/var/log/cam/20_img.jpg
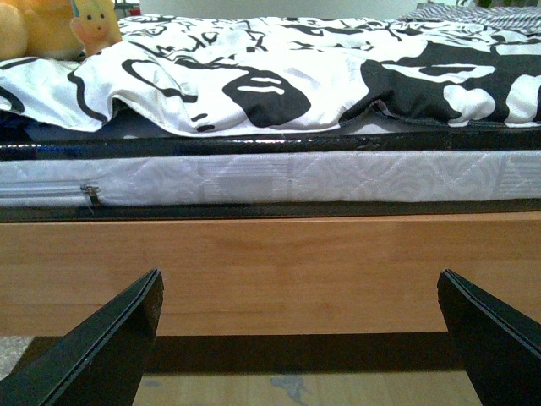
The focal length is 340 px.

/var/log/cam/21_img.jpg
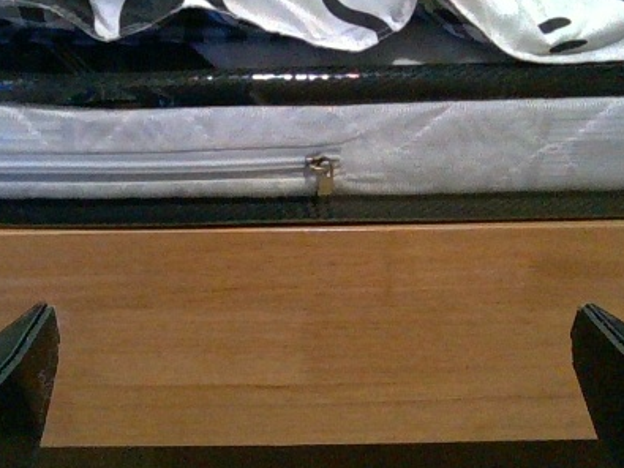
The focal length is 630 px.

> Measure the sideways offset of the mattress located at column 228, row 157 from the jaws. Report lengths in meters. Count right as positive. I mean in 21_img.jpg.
-0.02
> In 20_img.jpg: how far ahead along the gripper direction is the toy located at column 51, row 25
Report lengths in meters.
0.31
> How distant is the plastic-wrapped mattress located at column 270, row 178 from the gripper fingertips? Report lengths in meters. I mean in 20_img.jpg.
0.22
